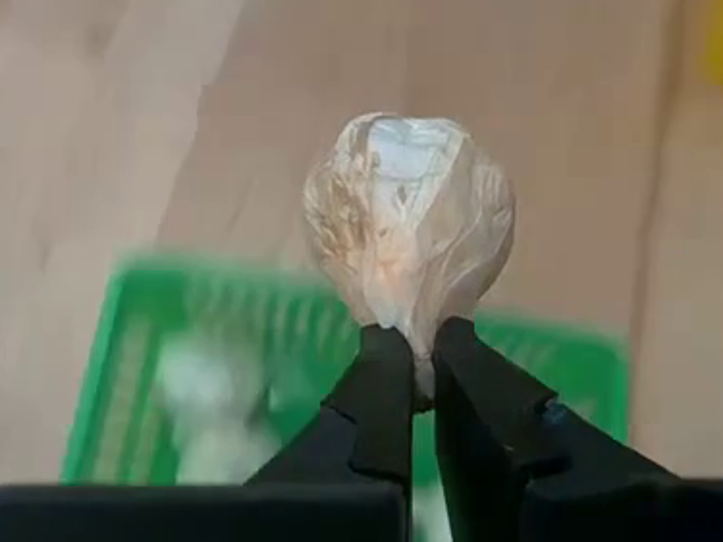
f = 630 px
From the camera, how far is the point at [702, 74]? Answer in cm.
28.3 cm
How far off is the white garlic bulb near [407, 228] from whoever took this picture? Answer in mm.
110 mm
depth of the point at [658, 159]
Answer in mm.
270 mm
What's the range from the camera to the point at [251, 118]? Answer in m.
0.253 m
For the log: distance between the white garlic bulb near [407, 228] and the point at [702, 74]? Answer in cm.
24.2 cm
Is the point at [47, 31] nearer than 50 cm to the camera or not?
Yes
